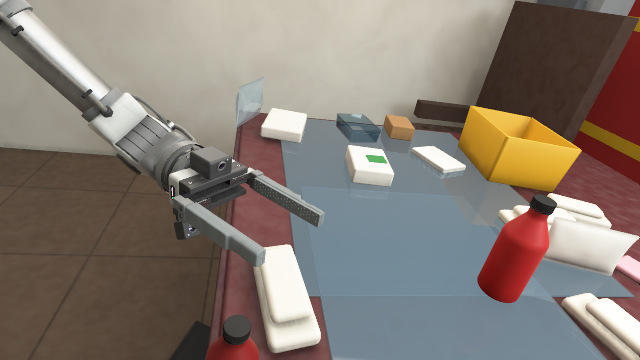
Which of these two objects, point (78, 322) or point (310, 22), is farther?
point (310, 22)

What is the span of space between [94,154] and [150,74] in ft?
2.324

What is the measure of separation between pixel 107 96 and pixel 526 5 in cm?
229.9

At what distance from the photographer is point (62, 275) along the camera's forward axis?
156.9 centimetres

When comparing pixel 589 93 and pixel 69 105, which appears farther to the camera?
pixel 69 105

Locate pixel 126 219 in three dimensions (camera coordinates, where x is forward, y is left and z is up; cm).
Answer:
(195.0, 103.8, -21.2)

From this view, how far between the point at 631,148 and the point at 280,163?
241.8 cm

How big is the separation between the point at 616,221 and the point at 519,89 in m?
1.046

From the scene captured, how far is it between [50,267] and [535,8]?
8.887ft

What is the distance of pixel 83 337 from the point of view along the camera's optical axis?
1.345 m

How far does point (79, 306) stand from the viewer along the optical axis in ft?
4.767

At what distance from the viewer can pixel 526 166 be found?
127.5cm

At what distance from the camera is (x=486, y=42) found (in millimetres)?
2475

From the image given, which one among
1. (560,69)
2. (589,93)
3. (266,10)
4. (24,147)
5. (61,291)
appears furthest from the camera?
(24,147)

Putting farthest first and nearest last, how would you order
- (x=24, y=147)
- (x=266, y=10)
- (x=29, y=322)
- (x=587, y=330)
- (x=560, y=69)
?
1. (x=24, y=147)
2. (x=266, y=10)
3. (x=560, y=69)
4. (x=29, y=322)
5. (x=587, y=330)

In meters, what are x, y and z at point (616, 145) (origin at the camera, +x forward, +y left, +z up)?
(2.429, -1.980, 0.230)

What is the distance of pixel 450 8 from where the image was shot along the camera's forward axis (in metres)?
2.329

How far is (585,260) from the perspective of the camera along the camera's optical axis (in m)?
0.913

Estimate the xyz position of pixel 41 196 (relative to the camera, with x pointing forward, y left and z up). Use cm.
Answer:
(200.2, 153.3, -9.1)

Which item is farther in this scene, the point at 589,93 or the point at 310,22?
the point at 310,22

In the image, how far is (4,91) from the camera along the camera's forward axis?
7.218 feet

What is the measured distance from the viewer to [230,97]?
2414 millimetres

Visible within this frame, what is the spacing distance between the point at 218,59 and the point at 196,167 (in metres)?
2.087
